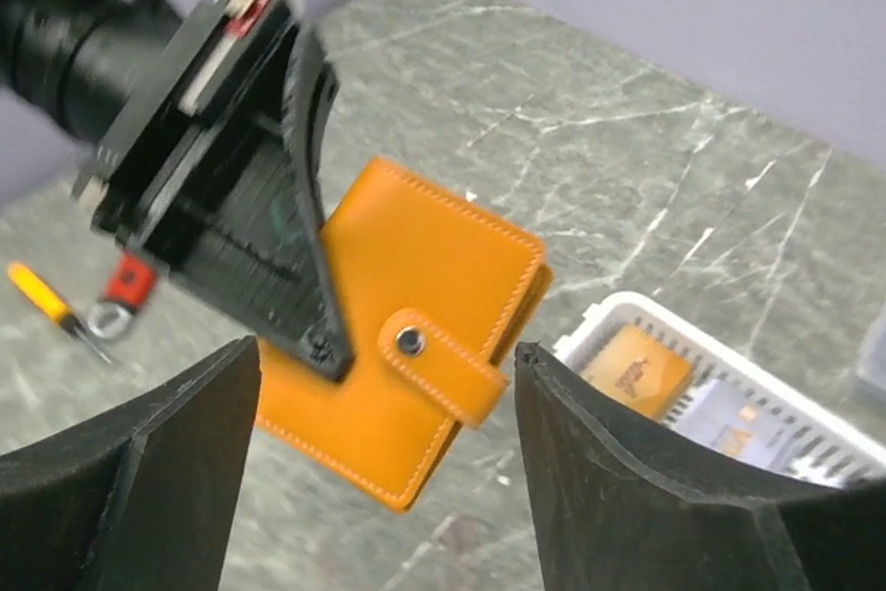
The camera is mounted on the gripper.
**Someone wants to drag the white slotted plastic basket at (842, 457) to the card holder at (440, 271). Do they drag it right or left in the picture?**
left

**For the white slotted plastic basket at (842, 457) to reach the card holder at (440, 271), which depth direction relative to the camera is needed: farther or closer?**
closer

**On screen, relative to the card holder at (440, 271), is the white slotted plastic basket at (842, 457) up or down?**
down

